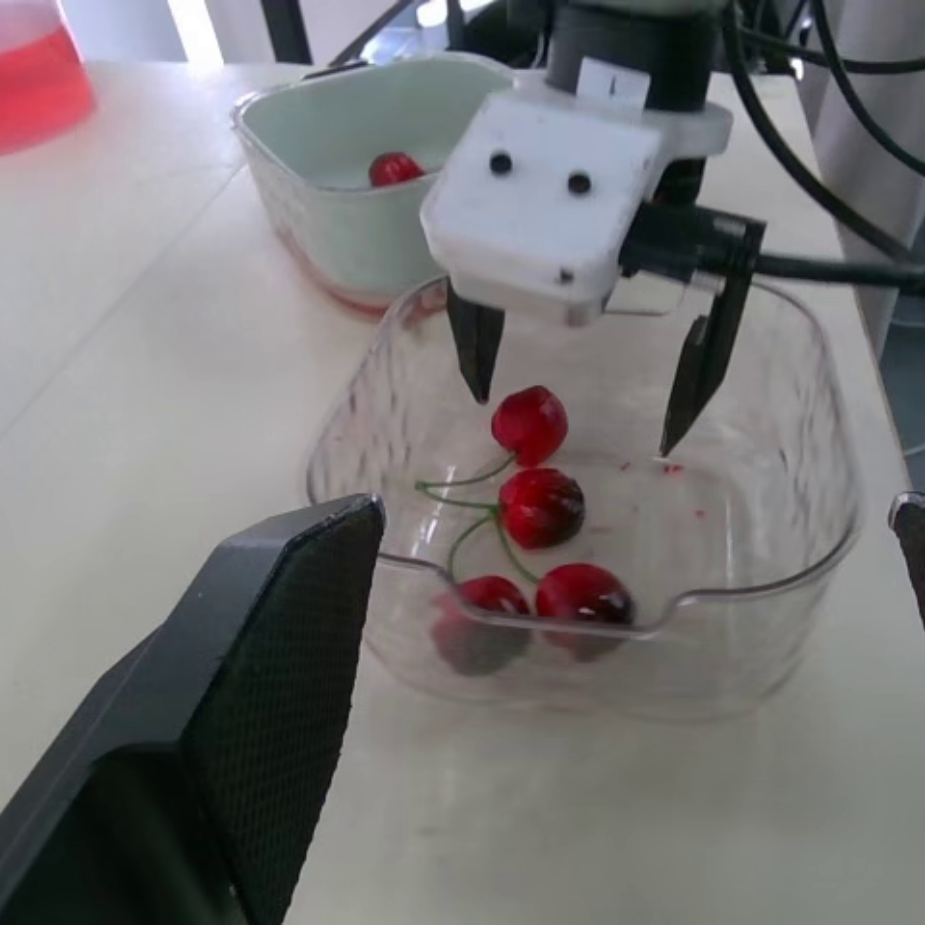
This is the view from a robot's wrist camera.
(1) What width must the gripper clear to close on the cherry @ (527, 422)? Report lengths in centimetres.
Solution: about 2.8 centimeters
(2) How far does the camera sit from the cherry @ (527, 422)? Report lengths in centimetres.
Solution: about 29.1 centimeters
